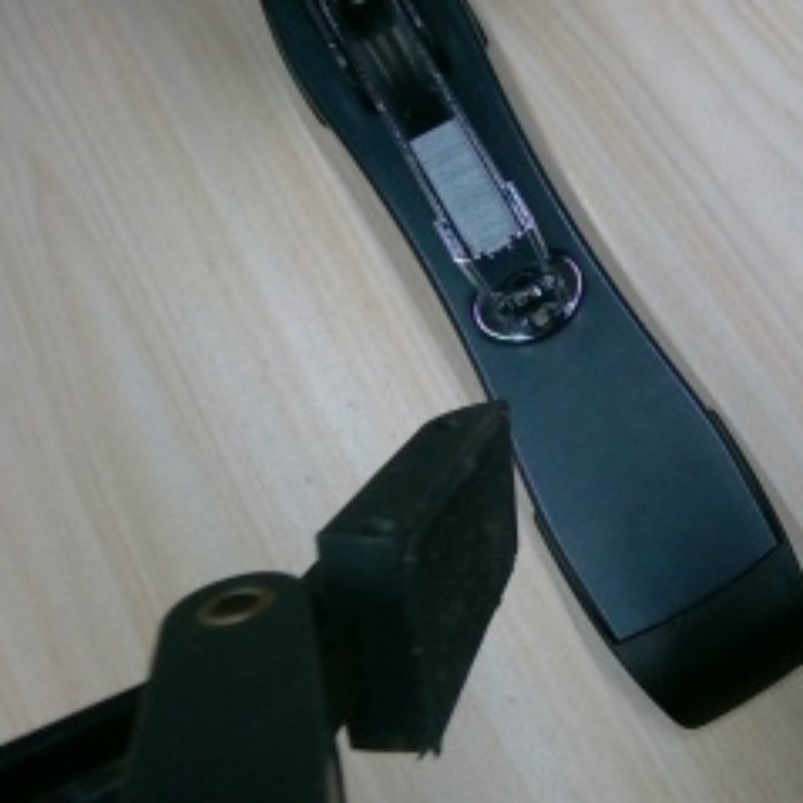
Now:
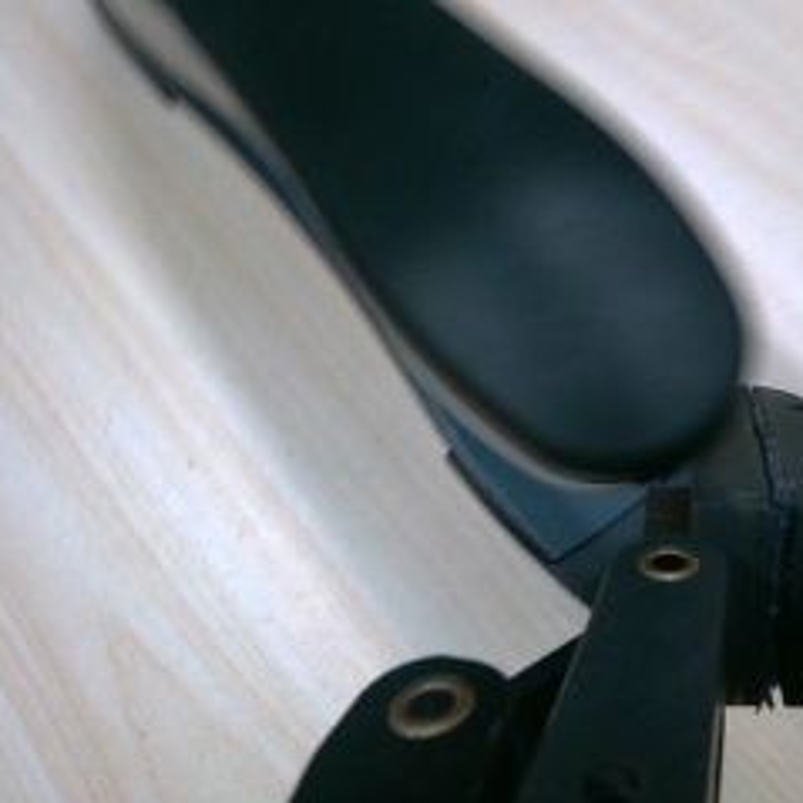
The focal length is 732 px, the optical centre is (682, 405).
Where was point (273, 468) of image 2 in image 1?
hidden
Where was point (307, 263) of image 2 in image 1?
[431, 299]
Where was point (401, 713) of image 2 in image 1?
on the gripper
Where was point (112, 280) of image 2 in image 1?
[261, 291]
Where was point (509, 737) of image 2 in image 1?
on the gripper
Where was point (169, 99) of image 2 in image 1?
[327, 118]
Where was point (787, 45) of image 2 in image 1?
out of view
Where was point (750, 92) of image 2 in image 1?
out of view
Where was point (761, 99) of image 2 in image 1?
out of view
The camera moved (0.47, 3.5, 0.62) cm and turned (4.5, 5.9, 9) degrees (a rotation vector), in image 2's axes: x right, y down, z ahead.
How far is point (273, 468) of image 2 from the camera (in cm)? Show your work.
Same point in image 1: hidden, so can't triangulate
Depth ≈ 16.7 cm
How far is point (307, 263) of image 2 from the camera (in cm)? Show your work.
Same point in image 1: (431, 299)
Lens distortion: small
Without the rotation = (431, 299) rotated by (-4.5, -5.9, -9) degrees = (336, 402)
Shift in y = 402 − 263 = 139 px
Pixels from centre = 402 − 405 = -3 px
Depth = (focal length × move down − pixels from centre × move ahead) / shift = (732 × 3.5 − (-3) × 0.62) / 139 = (2562 − (-1.86)) / 139 = 2563.86 / 139 = 18.4 cm
